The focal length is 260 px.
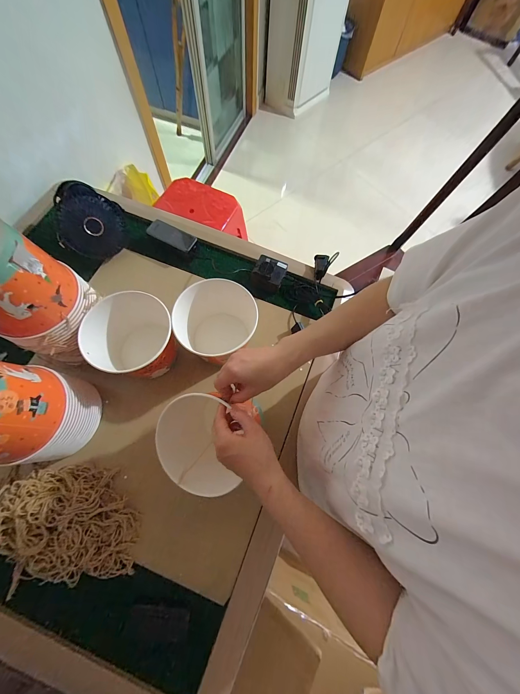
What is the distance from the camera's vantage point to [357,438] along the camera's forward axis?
267 mm

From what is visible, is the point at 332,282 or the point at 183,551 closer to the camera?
the point at 183,551

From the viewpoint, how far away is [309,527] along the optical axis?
0.970 feet

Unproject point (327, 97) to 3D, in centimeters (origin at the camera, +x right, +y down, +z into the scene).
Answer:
(51.7, -191.1, 196.4)

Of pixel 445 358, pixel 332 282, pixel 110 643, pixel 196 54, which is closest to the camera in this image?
pixel 445 358

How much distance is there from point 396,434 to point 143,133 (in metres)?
1.554

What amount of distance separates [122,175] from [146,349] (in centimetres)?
89.6

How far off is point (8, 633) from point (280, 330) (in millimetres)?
723

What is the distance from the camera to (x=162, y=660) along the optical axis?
16.97 inches

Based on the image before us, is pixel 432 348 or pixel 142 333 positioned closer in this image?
pixel 432 348

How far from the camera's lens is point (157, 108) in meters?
2.107

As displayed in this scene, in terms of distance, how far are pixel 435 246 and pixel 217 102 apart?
2.345 metres

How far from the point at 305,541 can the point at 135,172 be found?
4.495 feet

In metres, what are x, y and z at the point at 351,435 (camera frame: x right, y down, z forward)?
(0.101, 0.098, 0.283)

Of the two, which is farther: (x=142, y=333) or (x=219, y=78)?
(x=219, y=78)

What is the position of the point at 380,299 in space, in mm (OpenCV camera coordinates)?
(173, -68, 368)

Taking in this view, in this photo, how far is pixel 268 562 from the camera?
0.481 metres

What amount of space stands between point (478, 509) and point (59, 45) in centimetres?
163.5

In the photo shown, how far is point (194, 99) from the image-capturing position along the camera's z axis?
6.112 ft

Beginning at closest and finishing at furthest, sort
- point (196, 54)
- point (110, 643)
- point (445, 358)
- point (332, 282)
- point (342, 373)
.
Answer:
point (445, 358)
point (342, 373)
point (110, 643)
point (332, 282)
point (196, 54)

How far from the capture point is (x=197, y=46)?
5.284ft

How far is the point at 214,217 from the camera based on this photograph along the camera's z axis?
1.005m

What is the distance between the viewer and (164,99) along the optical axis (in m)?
2.046
